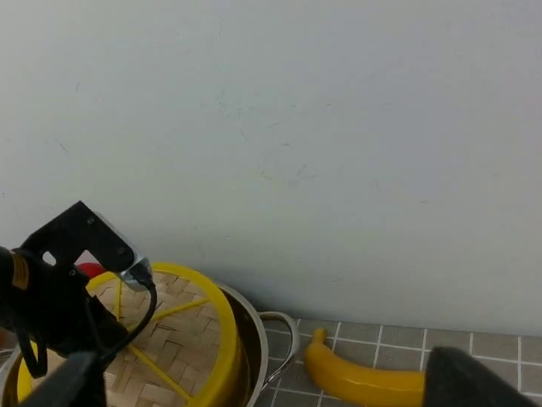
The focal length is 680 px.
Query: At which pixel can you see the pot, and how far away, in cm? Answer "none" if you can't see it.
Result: column 259, row 361, 67.8 cm
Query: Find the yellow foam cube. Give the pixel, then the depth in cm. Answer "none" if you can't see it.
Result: none
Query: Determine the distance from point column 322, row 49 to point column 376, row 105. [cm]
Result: 7.1
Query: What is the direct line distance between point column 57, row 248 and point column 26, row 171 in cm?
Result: 25.8
